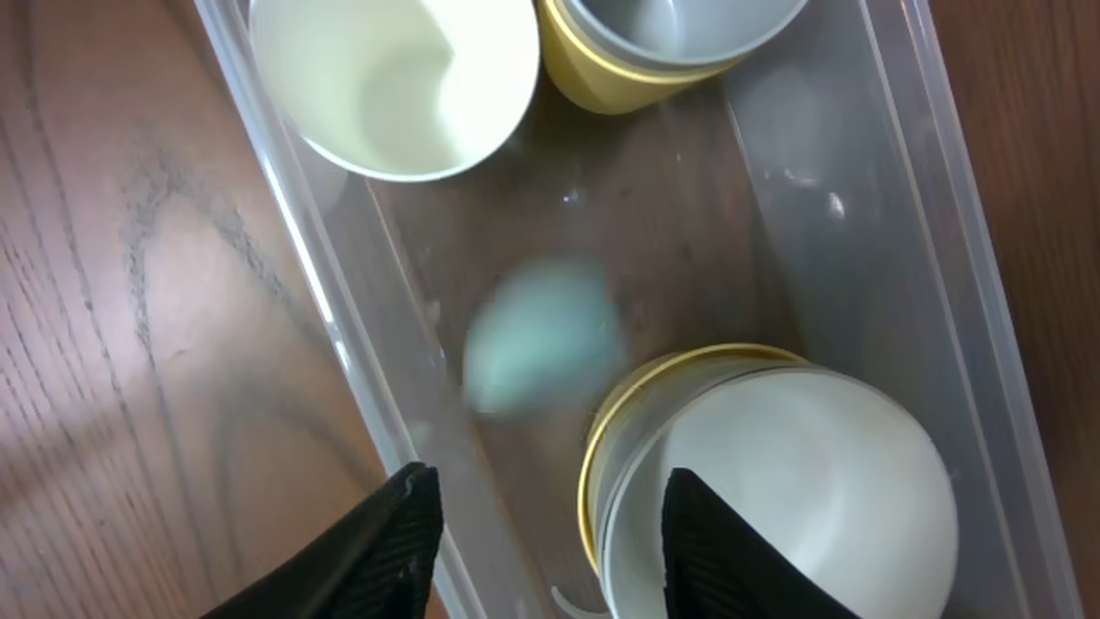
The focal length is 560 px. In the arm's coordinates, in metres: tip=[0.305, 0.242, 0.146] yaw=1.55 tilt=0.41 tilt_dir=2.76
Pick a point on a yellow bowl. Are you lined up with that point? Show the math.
Yellow bowl: at (590, 69)
Where the gripper would land: (493, 368)
Gap right in the image ≈ 0.026 m
Gap up in the image ≈ 0.104 m
Image right, in the arm's axes = (cos(yaw), sin(yaw)) = (cos(1.55), sin(1.55)) = (0.021, 1.000)
Image up, in the arm's axes = (-sin(yaw), cos(yaw)) = (-1.000, 0.021)
Move = gap right × image right + gap up × image up = 0.026 × (0.021, 1.000) + 0.104 × (-1.000, 0.021) = (-0.103, 0.028) m
New position = tip + move = (0.305, 0.242) + (-0.103, 0.028) = (0.202, 0.270) m
Distance to move = √((-0.103)² + 0.028²) = 0.107 m
Lined up (within 0.02 m)? 0.107 ≥ 0.02, so no
